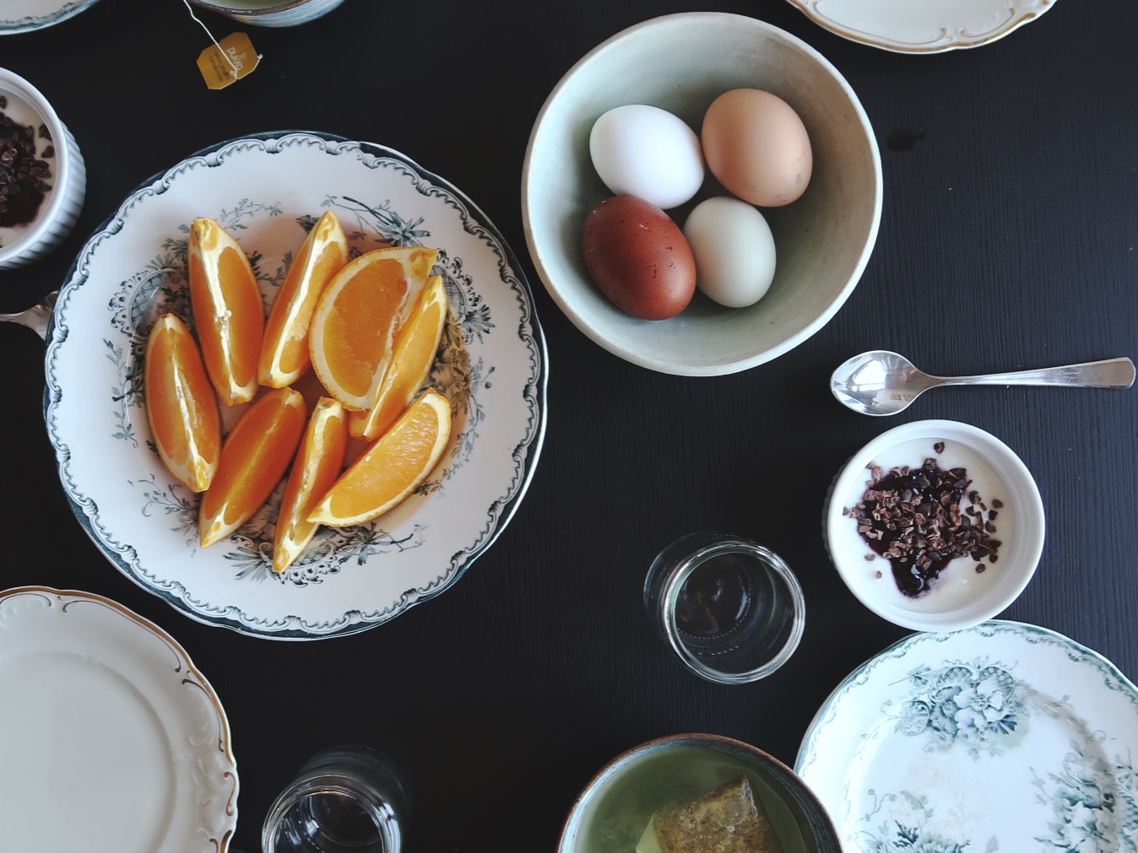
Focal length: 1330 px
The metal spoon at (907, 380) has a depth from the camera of fifty-nine centimetres.
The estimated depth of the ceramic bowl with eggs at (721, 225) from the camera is fifty-five centimetres.
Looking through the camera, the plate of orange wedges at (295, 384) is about fifty-eight centimetres away.
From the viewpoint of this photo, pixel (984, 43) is fifty-eight centimetres away.
